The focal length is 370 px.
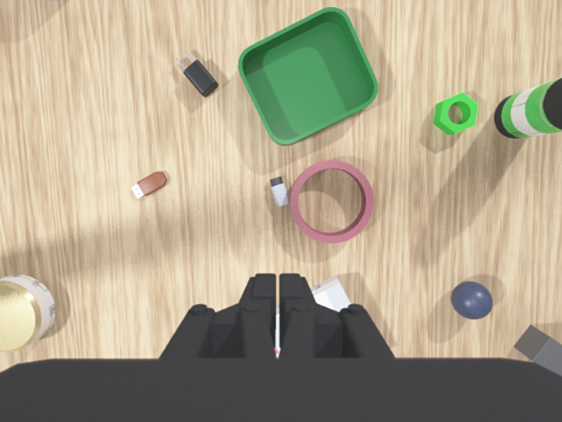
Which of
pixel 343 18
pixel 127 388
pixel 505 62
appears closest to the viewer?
pixel 127 388

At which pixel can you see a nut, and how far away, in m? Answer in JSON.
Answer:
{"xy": [466, 111], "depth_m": 0.410}

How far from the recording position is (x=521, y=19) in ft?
1.34

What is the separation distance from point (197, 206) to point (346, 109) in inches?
8.11

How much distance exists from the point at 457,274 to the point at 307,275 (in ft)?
0.59

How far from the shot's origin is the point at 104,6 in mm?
416

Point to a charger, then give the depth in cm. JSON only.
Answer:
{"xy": [200, 77], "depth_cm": 40.3}

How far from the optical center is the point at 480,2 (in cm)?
40.8

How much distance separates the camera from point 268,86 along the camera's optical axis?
41.9cm

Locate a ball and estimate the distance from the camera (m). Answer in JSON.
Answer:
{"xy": [471, 300], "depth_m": 0.402}

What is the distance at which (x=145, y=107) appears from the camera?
1.401 feet

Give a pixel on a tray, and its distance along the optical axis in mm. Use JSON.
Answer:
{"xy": [308, 76], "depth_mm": 417}

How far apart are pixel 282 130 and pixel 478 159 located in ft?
0.75

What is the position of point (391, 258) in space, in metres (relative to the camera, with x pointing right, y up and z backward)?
(0.132, -0.056, -0.439)

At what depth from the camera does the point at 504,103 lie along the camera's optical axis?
1.330 feet

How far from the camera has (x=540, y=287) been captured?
17.29 inches

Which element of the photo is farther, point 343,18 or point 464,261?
point 464,261

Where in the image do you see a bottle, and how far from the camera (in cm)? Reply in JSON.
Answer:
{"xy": [531, 112], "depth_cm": 35.7}

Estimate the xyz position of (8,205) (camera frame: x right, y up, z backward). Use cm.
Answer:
(-32.8, 0.6, -44.2)

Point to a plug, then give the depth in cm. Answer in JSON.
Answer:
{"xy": [279, 191], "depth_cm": 42.2}

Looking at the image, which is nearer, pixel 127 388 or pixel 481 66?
pixel 127 388

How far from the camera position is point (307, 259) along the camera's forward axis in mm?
441

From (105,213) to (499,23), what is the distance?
501 mm
